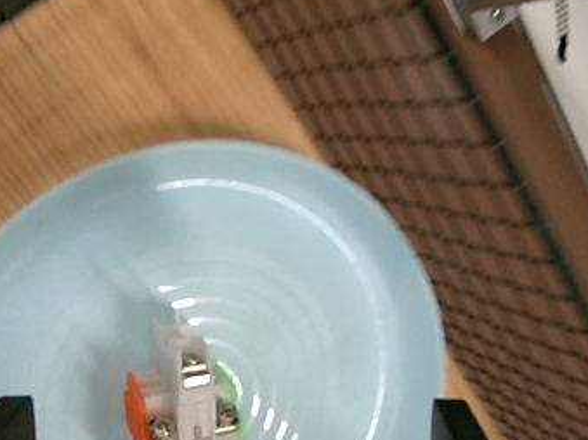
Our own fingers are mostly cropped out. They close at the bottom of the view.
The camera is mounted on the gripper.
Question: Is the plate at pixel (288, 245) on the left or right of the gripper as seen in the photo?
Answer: right

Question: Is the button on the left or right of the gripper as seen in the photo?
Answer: left

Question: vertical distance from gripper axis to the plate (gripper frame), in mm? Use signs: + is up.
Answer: 34

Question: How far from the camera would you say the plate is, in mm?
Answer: 237

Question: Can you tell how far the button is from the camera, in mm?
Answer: 198

